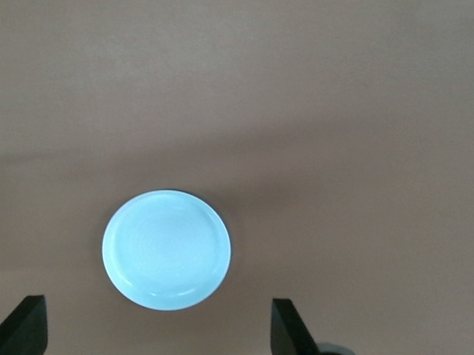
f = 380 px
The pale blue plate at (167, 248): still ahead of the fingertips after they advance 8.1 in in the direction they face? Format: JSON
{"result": true}
